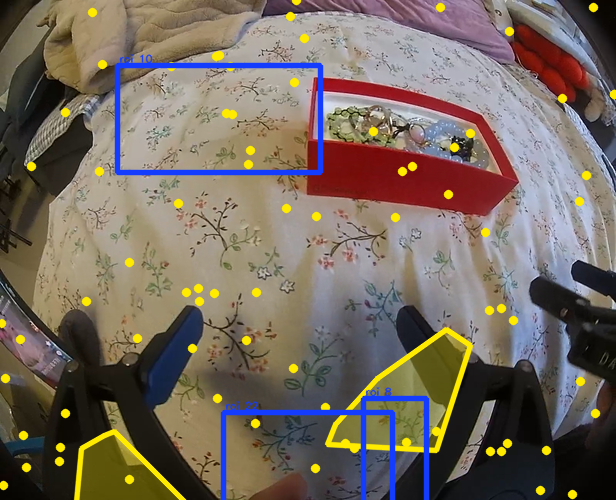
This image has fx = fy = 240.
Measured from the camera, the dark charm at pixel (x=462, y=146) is 6.1 inches away.
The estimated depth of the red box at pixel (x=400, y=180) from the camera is 6.2 inches.
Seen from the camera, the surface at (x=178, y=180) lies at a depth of 8.0 inches.
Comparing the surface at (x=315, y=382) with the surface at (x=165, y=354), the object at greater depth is the surface at (x=315, y=382).
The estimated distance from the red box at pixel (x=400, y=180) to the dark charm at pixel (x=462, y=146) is 3.0 inches.
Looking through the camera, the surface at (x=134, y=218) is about 7.5 inches away.
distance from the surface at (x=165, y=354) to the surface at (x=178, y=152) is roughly 8.8 inches
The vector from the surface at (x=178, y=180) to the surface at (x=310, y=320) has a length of 6.9 inches.
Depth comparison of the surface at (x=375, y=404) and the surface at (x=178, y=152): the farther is the surface at (x=178, y=152).
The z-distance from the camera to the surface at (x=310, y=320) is 5.6 inches.
